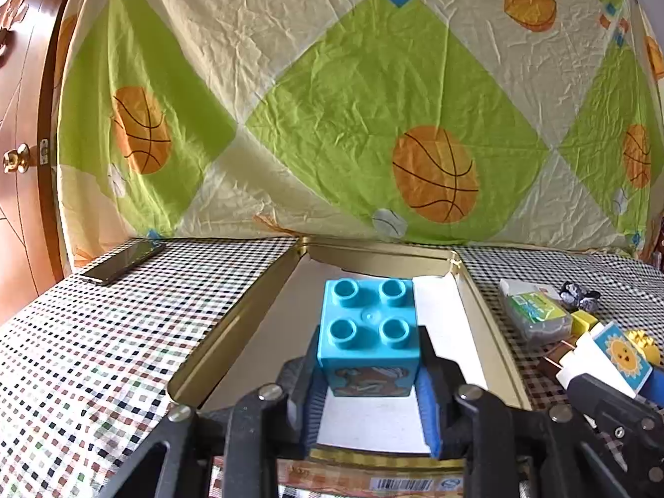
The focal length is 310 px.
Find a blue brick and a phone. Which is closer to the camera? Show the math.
Blue brick: pixel (369, 340), depth ≈ 9.1 cm
Phone: pixel (122, 261), depth ≈ 35.6 cm
Depths: 9.1 < 35.6
Closer to the camera: blue brick
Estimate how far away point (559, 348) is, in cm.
23.6
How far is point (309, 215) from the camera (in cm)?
50.5
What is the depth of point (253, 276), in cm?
37.7
